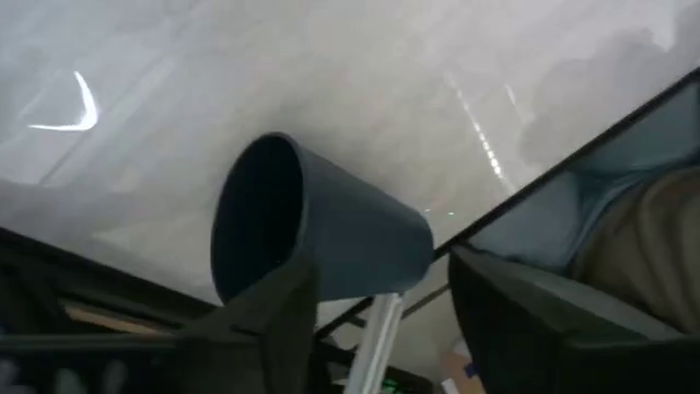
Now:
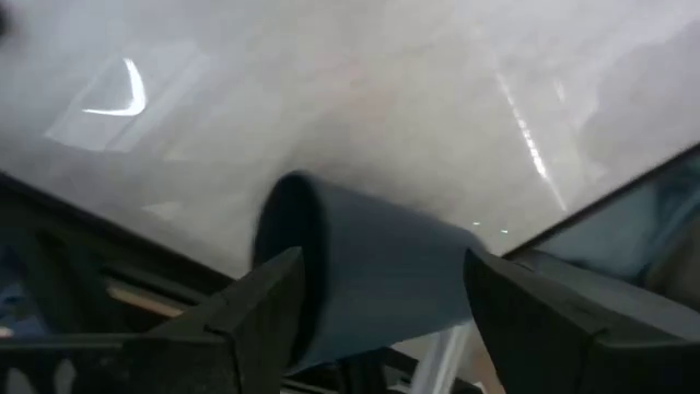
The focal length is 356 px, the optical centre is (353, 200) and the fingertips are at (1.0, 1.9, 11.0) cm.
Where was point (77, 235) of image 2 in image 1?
[32, 262]
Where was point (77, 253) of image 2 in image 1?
[32, 278]
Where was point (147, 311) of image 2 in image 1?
[104, 327]
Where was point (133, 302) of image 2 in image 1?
[90, 320]
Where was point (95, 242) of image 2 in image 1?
[49, 268]
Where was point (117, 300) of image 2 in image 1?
[74, 319]
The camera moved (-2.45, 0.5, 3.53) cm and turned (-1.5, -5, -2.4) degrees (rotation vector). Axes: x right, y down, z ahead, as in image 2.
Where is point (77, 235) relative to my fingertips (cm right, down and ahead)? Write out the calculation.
In image 1: (32, 262)
Lens distortion: small
With the camera's turn undone = (32, 262) rotated by (1.5, 5, 2.4) degrees = (83, 237)
Disparity in x = 83 − 77 = 6 px, too small to triangulate
Depth by eye ≈ 17.3 cm
Right of the camera ≈ -13.6 cm
Down from the camera ≈ 1.7 cm
Offset = (right, down, depth) − fingertips = (-13.6, 1.7, 17.3) − (1.0, 1.9, 11.0) = (-14.6, -0.2, 6.3) cm
Between the fingers? no
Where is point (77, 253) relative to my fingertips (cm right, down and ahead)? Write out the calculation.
In image 1: (32, 278)
Lens distortion: small
With the camera's turn undone = (32, 278) rotated by (1.5, 5, 2.4) degrees = (83, 251)
Disparity in x = 83 − 77 = 6 px, too small to triangulate
Depth by eye ≈ 17.8 cm
Right of the camera ≈ -14.0 cm
Down from the camera ≈ 2.7 cm
Offset = (right, down, depth) − fingertips = (-14.0, 2.7, 17.8) − (1.0, 1.9, 11.0) = (-15.0, 0.8, 6.8) cm
Between the fingers? no
